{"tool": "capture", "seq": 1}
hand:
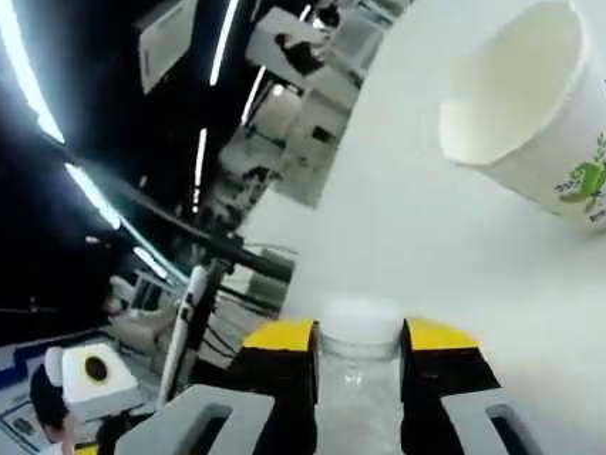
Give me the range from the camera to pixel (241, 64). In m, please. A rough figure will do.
4.9 meters

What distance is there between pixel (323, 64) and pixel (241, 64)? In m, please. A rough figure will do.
2.8 meters

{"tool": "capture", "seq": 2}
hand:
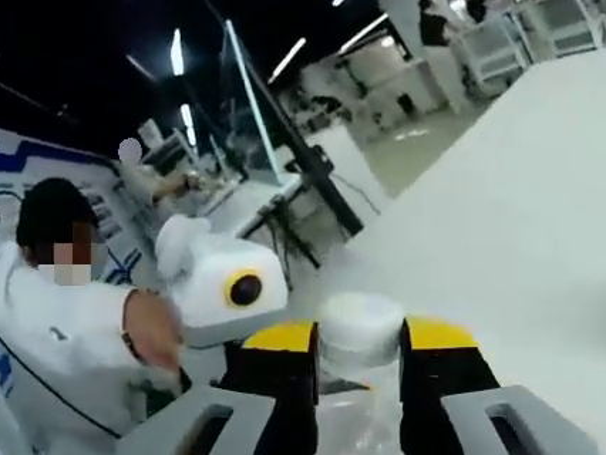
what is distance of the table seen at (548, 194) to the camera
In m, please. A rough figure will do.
0.3 meters

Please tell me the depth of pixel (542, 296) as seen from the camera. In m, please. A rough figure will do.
0.2 meters

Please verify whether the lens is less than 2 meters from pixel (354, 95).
No

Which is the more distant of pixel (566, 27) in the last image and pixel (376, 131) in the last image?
Pixel (376, 131) in the last image

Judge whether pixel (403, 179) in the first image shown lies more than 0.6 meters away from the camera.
No

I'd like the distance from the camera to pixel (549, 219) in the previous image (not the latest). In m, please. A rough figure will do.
0.1 meters

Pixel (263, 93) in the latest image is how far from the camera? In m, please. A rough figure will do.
0.5 meters

